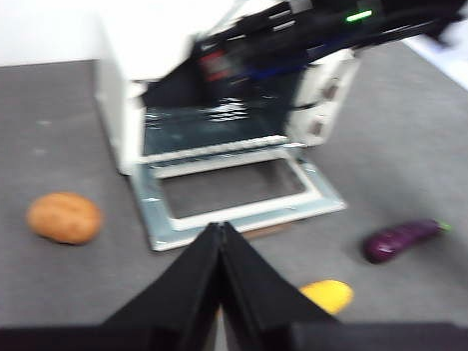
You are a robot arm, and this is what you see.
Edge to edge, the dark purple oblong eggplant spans 3.5 cm.
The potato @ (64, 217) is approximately 6.5 cm in width.
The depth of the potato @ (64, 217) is 57.7 cm.
